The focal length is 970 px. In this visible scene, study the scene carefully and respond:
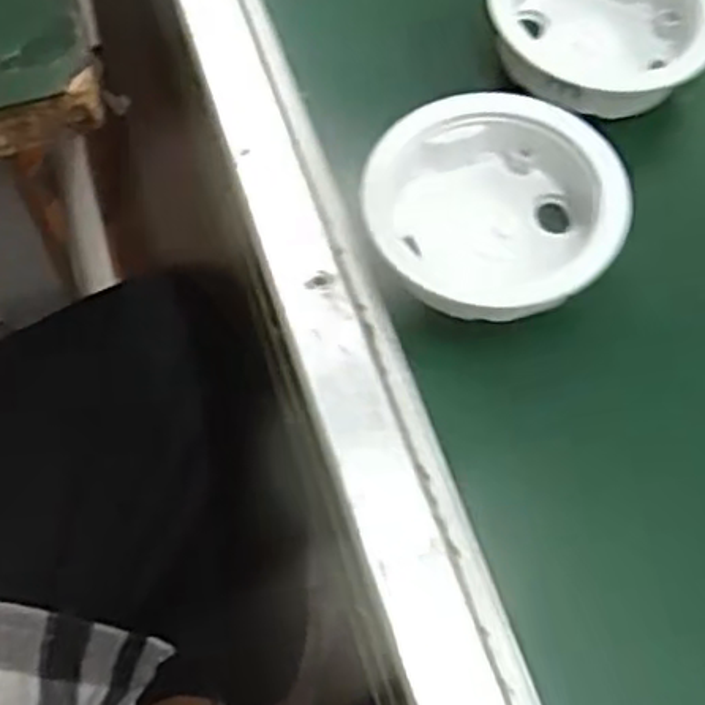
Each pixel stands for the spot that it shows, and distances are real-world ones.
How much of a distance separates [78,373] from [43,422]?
0.102 ft

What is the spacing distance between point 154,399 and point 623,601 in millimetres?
427

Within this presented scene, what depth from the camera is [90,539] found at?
1.662 ft

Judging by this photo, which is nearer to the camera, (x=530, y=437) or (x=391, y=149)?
(x=391, y=149)

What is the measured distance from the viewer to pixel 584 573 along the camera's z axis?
30.07 inches

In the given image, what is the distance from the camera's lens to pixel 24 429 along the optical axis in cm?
49.3

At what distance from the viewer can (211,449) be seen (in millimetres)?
524

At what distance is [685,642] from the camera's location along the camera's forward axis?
0.735 metres

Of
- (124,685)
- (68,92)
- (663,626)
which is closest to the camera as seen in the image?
(68,92)

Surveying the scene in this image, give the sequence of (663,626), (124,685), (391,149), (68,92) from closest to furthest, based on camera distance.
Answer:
(391,149)
(68,92)
(124,685)
(663,626)

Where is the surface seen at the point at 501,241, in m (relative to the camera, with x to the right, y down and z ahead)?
(0.044, -0.033, 0.287)

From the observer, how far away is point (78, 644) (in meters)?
0.441

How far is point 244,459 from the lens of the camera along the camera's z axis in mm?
526

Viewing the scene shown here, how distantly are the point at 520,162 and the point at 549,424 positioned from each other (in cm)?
50.4

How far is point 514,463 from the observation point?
2.560 feet

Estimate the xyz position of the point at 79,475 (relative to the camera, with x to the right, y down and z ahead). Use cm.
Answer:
(-14.4, 6.5, 50.5)

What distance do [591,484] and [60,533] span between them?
43.6cm

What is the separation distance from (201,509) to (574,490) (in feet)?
1.183

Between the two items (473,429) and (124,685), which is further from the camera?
(473,429)

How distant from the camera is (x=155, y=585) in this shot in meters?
0.516

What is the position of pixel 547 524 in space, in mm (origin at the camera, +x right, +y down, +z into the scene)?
(154, 135, 775)

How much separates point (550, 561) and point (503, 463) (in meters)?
0.084

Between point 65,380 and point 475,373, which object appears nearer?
point 65,380
